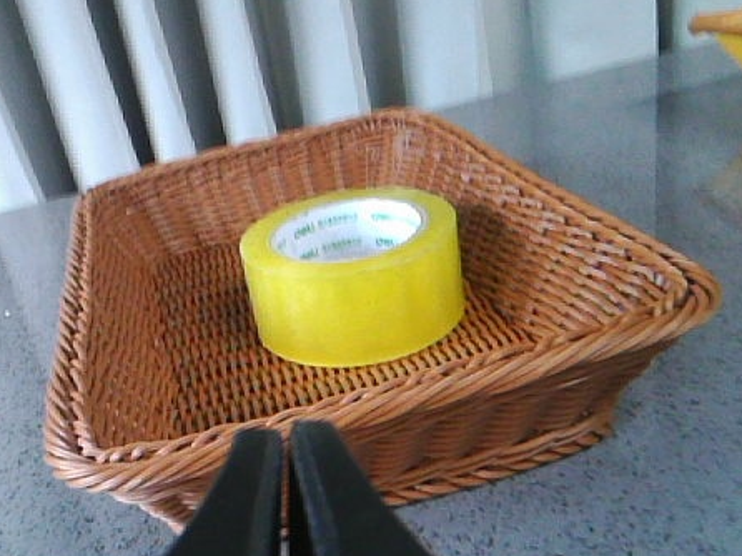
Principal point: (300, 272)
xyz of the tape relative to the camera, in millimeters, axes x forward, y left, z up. 362, -24, 0
